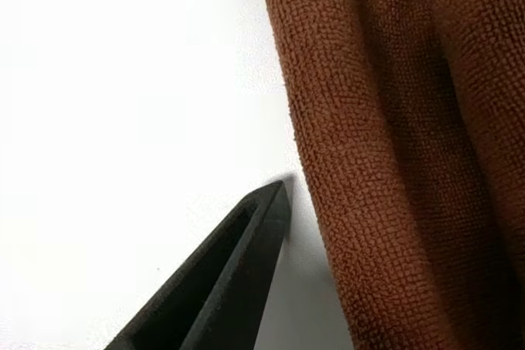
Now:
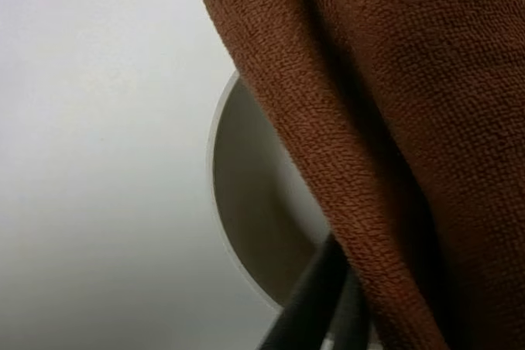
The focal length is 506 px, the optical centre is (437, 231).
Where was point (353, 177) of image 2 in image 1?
moved
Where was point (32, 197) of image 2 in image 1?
out of view
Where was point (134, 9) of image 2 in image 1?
out of view
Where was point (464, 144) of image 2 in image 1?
moved
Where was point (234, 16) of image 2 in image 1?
moved
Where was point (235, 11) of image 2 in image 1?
moved
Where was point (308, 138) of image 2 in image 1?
moved
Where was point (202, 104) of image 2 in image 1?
out of view
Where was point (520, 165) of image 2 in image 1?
moved
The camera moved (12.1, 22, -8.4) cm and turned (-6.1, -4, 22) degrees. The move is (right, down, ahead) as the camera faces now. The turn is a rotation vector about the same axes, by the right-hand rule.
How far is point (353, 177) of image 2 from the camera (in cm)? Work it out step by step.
In image 1: it moved, so can't triangulate
Estimated depth ~ 11.2 cm
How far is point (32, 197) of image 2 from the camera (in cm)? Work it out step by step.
In image 1: out of view, so can't triangulate
Estimated depth ~ 20.0 cm
